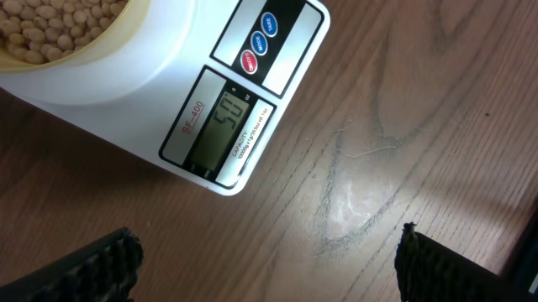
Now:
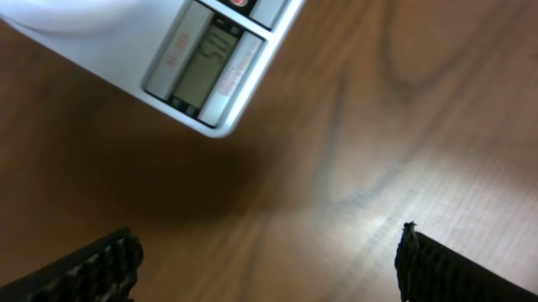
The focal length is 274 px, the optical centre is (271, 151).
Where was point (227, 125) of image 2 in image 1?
[241, 183]
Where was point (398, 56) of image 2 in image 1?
[387, 114]
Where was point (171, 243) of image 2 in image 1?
[189, 288]
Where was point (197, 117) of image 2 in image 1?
[214, 179]
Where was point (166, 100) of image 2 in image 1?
[184, 166]
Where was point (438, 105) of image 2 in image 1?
[417, 156]
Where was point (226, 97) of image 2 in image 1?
[241, 160]
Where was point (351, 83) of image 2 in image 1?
[348, 138]
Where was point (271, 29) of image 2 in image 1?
[280, 96]
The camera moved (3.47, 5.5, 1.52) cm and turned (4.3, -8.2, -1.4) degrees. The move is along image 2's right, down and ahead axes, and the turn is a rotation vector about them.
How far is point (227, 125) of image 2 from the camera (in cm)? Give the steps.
In image 1: (241, 183)
Lens distortion: small
With the camera's turn undone = (241, 183) rotated by (-4.3, 8.2, 1.4) degrees = (279, 204)
Parallax in y = 204 - 125 = 79 px
Pixels from centre = 204 - 151 = 53 px
Depth = (focal length · move down - pixels from centre · move ahead) / parallax = (274 · 5.5 - 53 · 1.52) / 79 = (1507 - 80.56) / 79 = 1426.44 / 79 = 18.1 cm
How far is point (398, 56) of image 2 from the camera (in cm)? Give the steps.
In image 1: (387, 114)
Lens distortion: small
With the camera's turn undone = (387, 114) rotated by (-4.3, 8.2, 1.4) degrees = (436, 136)
Parallax in y = 136 - 56 = 80 px
Pixels from centre = 136 - 151 = -15 px
Depth = (focal length · move down - pixels from centre · move ahead) / parallax = (274 · 5.5 - (-15) · 1.52) / 80 = (1507 - (-22.8)) / 80 = 1529.8 / 80 = 19.1 cm
